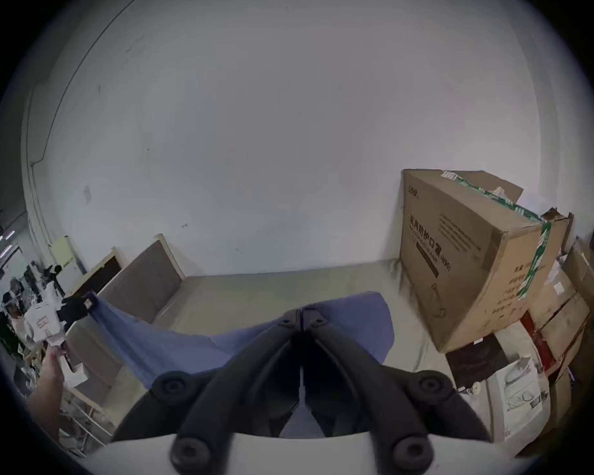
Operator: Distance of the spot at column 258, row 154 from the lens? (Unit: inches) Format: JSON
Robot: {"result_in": 30.7}
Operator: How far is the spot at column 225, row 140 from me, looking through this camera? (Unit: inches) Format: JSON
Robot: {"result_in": 29.8}
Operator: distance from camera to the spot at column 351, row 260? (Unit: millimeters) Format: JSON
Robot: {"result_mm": 997}
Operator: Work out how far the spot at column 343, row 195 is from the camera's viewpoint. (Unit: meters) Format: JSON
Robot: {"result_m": 0.829}
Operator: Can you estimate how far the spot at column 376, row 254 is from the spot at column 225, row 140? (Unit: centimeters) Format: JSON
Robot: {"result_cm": 98.5}
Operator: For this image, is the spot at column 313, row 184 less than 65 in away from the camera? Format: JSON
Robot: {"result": true}
